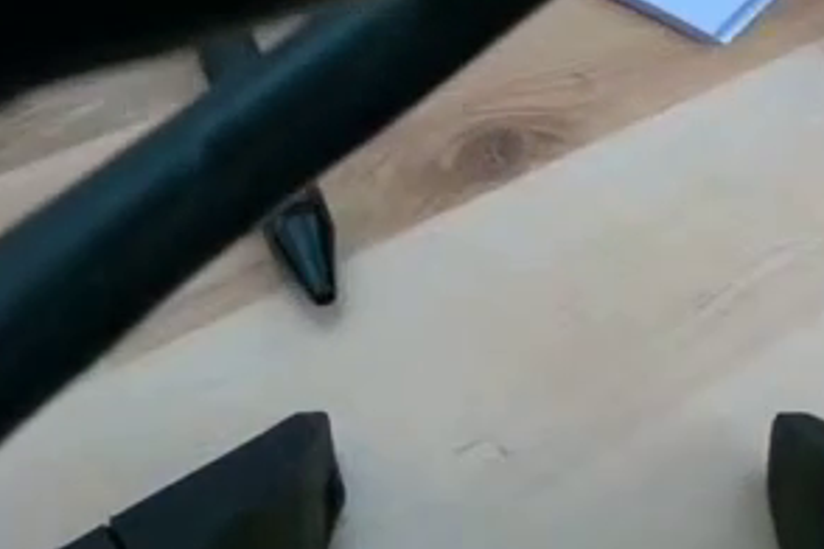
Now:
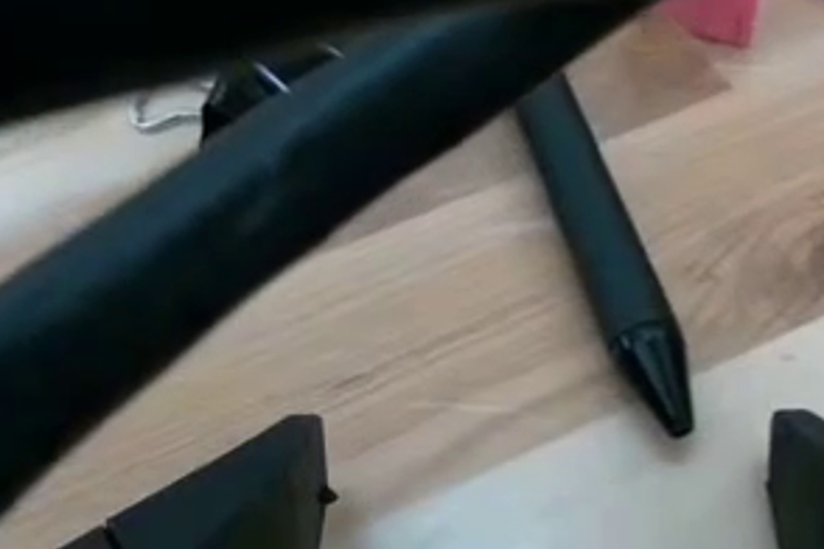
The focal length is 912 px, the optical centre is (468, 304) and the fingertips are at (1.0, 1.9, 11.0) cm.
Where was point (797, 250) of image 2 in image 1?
[446, 151]
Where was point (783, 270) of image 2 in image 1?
[432, 167]
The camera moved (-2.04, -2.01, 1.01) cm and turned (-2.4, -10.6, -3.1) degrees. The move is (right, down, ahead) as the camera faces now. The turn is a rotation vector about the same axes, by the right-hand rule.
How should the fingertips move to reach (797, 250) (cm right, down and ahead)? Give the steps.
Same point in image 1: (446, 151)
Lens distortion: small
With the camera's turn undone = (446, 151) rotated by (2.4, 10.6, 3.1) degrees = (626, 113)
Shift in x = 626 - 797 = -171 px
Pixels from centre = 626 - 468 = 158 px
Depth = (focal length * move right - pixels from centre * move ahead) / shift = (912 * (-2.04) - 158 * 1.01) / (-171) = (-1860.48 - 159.58) / (-171) = -2020.06 / (-171) = 11.8 cm
Right of the camera = (x - centre x) * depth / focal length = (797 - 468) * 11.8 / 912 = 4.3 cm
Down from the camera = (y - centre y) * depth / focal length = (250 - 304) * 11.8 / 912 = -0.7 cm
From the fingertips = (right, down, depth) - fingertips = (4.3, -0.7, 11.8) - (1.0, 1.9, 11.0) = (3.3, -2.6, 0.8) cm
If I closed now, would that point be between the fingertips? no
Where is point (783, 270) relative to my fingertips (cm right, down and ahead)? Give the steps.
Same point in image 1: (432, 167)
Lens distortion: small
With the camera's turn undone = (432, 167) rotated by (2.4, 10.6, 3.1) degrees = (611, 129)
Shift in x = 611 - 783 = -172 px
Pixels from centre = 611 - 468 = 143 px
Depth = (focal length * move right - pixels from centre * move ahead) / shift = (912 * (-2.04) - 143 * 1.01) / (-172) = (-1860.48 - 144.43) / (-172) = -2004.91 / (-172) = 11.7 cm
Right of the camera = (x - centre x) * depth / focal length = (783 - 468) * 11.7 / 912 = 4.0 cm
Down from the camera = (y - centre y) * depth / focal length = (270 - 304) * 11.7 / 912 = -0.4 cm
From the fingertips = (right, down, depth) - fingertips = (4.0, -0.4, 11.7) - (1.0, 1.9, 11.0) = (3.0, -2.3, 0.7) cm
If I closed now, would that point be between the fingertips? no
